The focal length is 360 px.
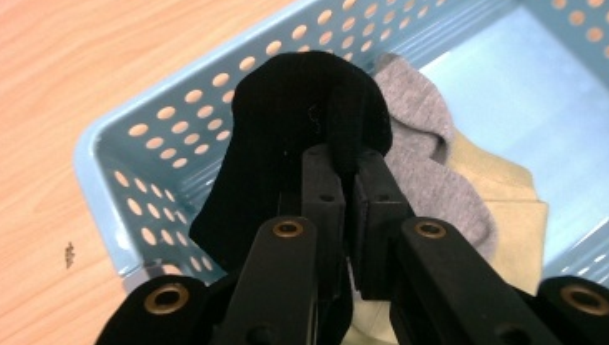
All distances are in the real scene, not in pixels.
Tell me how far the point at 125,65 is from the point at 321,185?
230mm

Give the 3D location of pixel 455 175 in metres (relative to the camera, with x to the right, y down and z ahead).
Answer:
(0.080, 0.002, 0.188)

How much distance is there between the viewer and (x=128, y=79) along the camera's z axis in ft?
0.85

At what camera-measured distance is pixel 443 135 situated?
0.20m

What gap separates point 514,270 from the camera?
18.8cm

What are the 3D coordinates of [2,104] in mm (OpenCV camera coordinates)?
(-214, -48, 261)

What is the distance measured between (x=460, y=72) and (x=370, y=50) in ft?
0.21

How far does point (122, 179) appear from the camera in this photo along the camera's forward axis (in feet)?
0.54

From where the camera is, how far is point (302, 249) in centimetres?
7.0

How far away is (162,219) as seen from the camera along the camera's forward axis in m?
0.18

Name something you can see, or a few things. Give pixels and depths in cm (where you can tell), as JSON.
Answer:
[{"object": "blue basket", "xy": [130, 194], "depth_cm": 16.5}, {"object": "black sock", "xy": [295, 142]}, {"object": "grey sock", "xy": [428, 160], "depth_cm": 19.1}, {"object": "pale yellow cloth", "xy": [501, 217], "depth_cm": 19.5}]

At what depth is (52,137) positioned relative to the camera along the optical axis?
0.25 m

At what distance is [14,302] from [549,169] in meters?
0.34

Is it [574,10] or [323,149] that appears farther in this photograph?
[574,10]

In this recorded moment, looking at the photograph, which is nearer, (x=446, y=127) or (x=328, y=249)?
(x=328, y=249)

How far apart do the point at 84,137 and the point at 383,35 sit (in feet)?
0.58

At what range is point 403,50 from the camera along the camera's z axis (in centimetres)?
24.4
